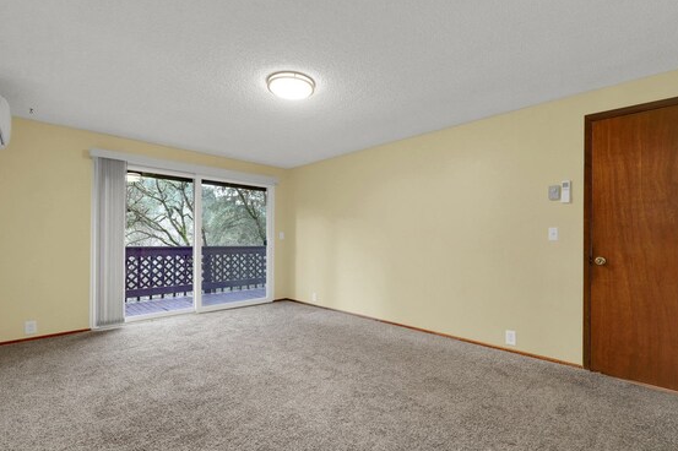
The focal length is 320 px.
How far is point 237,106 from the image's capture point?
319 cm

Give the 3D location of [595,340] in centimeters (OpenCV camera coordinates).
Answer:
(216, 97, 269)

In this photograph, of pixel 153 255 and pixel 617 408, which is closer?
pixel 617 408

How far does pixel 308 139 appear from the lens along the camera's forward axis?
4.24 metres

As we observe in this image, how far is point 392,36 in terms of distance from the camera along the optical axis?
209 cm

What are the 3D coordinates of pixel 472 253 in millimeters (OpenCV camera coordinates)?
(1445, 302, 3481)

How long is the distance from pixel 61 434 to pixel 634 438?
3.18 meters

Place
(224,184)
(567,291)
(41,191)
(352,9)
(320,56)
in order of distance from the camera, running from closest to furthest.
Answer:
(352,9), (320,56), (567,291), (41,191), (224,184)

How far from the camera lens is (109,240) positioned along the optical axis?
3.96 metres

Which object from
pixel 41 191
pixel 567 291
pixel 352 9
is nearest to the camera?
pixel 352 9

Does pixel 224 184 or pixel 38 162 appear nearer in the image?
pixel 38 162

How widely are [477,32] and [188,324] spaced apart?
4323 mm

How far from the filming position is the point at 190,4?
6.02 feet

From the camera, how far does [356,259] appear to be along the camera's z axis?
186 inches

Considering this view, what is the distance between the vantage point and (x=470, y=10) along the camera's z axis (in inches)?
72.8

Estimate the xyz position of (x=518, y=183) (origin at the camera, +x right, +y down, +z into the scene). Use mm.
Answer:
(1763, -412, 3186)

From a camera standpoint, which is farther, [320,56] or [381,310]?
[381,310]

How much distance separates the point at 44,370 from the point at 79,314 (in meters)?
1.29

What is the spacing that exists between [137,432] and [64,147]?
3468 millimetres

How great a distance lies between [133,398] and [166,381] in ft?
0.95

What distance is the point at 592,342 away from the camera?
2.70 meters

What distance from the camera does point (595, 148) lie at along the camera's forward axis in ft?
9.06

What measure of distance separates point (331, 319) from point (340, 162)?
2356 millimetres
